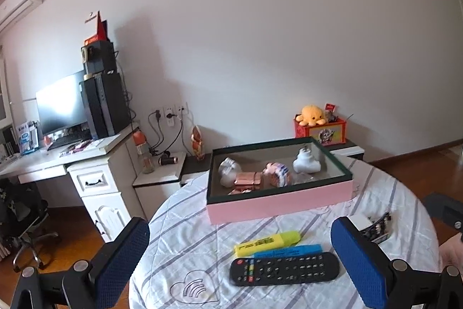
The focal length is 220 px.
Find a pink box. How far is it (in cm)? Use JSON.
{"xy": [331, 186], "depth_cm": 37.9}
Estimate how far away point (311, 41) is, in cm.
135.9
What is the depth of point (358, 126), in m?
1.621
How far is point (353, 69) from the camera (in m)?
1.448
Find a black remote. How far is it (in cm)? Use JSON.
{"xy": [315, 267], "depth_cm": 25.4}
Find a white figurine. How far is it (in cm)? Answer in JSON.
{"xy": [228, 169], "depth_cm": 48.7}
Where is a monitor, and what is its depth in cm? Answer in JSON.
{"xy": [60, 104], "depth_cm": 116.0}
